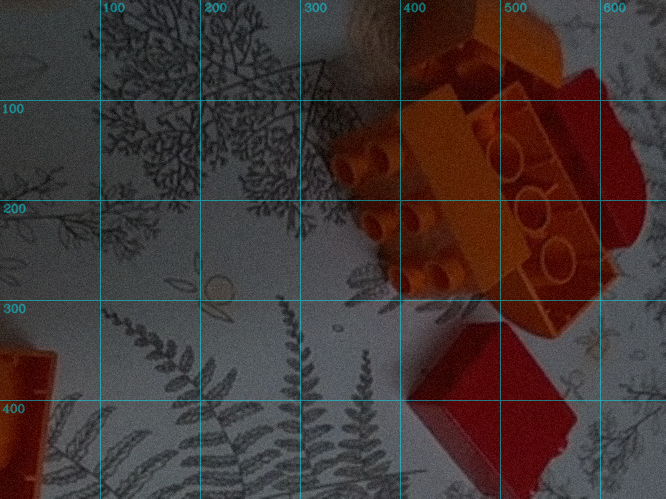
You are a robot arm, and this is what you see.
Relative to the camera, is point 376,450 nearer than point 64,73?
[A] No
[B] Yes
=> A
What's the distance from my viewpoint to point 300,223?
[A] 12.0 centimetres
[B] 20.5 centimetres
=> B
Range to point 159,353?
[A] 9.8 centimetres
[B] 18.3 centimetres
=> B
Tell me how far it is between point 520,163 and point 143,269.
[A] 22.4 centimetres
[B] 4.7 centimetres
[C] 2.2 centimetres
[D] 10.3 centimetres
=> D
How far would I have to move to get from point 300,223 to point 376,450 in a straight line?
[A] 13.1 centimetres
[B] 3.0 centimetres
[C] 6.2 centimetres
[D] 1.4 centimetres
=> C
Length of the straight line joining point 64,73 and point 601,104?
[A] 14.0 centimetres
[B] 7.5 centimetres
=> A
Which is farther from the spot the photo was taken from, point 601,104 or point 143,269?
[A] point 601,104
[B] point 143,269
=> A
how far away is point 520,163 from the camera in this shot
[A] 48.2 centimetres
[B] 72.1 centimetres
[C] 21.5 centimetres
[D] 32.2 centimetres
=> C
